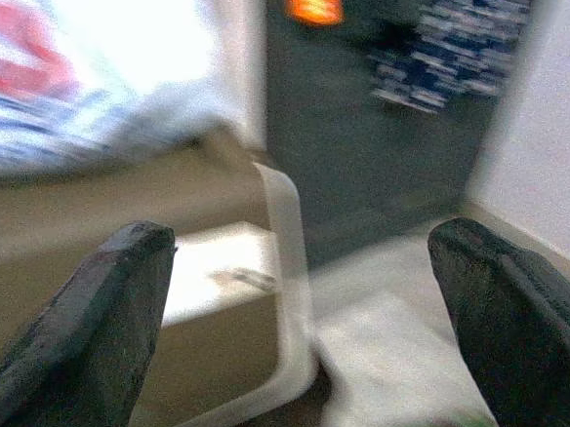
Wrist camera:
Report the depth value at point (x=61, y=131). Answer in inches. Digits only.
11.0
Report the depth value at point (x=331, y=144). Answer in inches. Digits only.
37.1
Report the depth value at point (x=179, y=209). Answer in inches. Digits only.
10.1
Report the depth value at point (x=362, y=65). Answer in inches. Digits only.
34.5
